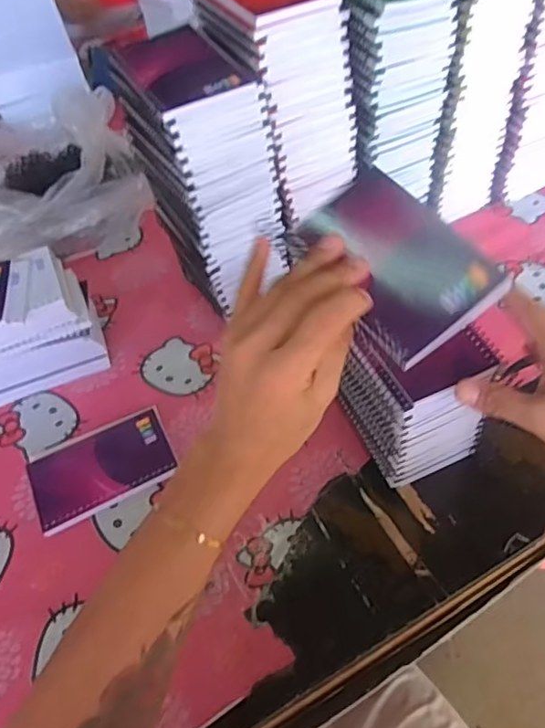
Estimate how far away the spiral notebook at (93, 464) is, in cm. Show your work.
Edges: (34, 503), (166, 435)
Physical size ≈ 14.1 cm
Size in pixels = √((166 - 34)² + (503 - 435)²) = 148 px
Focal length ≈ 560 px
Distance = focal length × physical size / size in pixels = 560 × 14.1 / 148 = 53.4 cm
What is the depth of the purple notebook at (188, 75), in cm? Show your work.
Edges: (117, 93), (225, 58)
Physical size ≈ 9.5 cm
Size in pixels = √((225 - 117)² + (93 - 58)²) = 114 px
Distance = focal length × physical size / size in pixels = 560 × 9.5 / 114 = 46.7 cm
